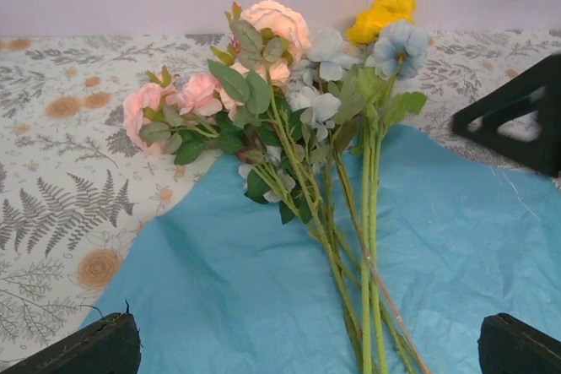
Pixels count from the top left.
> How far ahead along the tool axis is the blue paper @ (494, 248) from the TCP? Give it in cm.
26.1
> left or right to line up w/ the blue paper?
right
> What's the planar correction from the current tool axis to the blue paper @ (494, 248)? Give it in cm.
right: 19.9; down: 13.8
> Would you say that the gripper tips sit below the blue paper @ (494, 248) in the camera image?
yes
